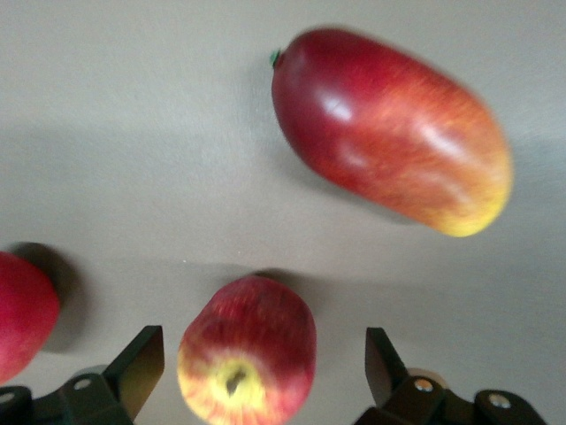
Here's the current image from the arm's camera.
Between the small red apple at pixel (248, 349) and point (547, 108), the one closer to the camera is the small red apple at pixel (248, 349).
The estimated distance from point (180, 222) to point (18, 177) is 4.4 inches.
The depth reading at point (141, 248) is 8.6 inches.
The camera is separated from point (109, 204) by 8.4 inches.
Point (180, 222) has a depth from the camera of 8.3 inches.
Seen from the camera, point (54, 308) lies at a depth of 8.3 inches.
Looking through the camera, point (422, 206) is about 5.8 inches away.
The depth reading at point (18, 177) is 8.6 inches.
